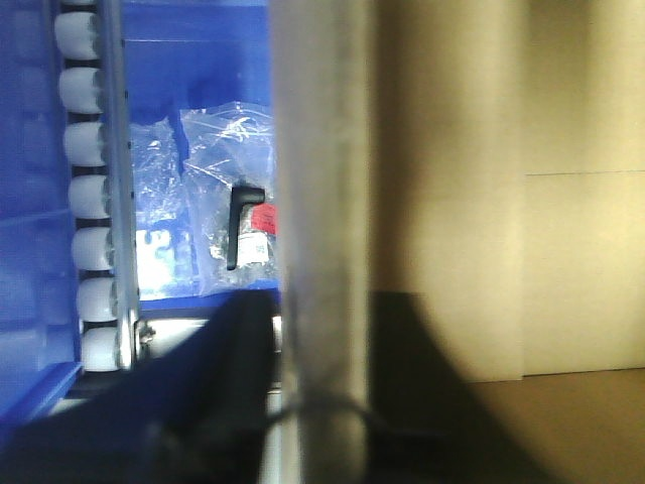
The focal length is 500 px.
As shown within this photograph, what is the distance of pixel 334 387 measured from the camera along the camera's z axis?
0.082m

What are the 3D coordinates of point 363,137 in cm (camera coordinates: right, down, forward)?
(0.9, -1.3, 7.9)

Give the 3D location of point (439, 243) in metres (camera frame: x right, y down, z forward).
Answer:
(0.078, 0.014, 0.299)

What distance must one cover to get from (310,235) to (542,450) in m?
0.240

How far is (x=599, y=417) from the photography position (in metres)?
0.276

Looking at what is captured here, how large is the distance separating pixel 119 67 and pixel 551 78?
0.980 feet

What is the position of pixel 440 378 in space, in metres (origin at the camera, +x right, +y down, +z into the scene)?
(0.021, 0.026, 0.081)

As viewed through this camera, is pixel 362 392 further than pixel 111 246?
No

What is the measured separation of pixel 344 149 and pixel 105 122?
1.079ft

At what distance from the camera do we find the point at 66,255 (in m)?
0.346

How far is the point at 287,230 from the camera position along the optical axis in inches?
3.46

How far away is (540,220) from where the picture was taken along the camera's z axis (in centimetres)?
31.7

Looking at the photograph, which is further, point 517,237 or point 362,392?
point 517,237

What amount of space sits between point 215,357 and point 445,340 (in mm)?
244

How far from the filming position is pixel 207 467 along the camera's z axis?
0.209 ft

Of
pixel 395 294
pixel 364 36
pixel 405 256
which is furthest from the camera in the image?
pixel 405 256

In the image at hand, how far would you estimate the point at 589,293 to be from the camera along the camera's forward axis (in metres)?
0.322

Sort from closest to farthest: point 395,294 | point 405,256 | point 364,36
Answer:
1. point 364,36
2. point 395,294
3. point 405,256

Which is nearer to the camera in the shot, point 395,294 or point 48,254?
point 395,294

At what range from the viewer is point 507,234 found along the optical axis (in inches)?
11.94

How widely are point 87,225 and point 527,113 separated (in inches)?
11.86

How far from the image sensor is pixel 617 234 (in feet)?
1.051

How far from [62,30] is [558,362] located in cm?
39.5
